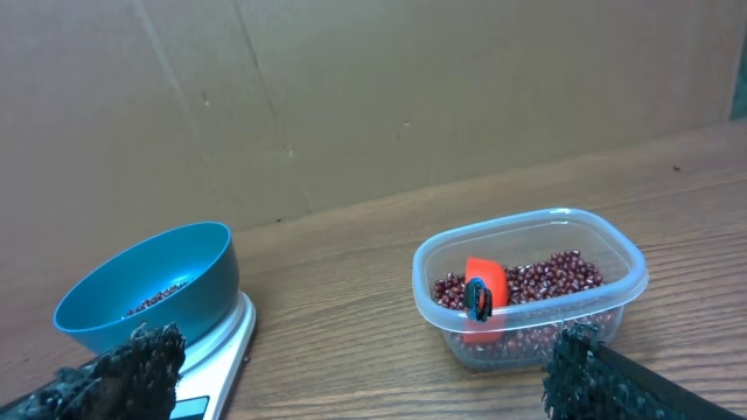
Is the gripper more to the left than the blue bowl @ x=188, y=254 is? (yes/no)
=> no
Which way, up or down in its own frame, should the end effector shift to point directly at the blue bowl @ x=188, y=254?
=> down
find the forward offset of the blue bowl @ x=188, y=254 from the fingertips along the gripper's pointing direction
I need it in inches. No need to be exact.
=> 12 in
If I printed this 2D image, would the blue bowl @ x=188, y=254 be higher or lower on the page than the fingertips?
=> higher
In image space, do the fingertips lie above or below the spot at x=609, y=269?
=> below
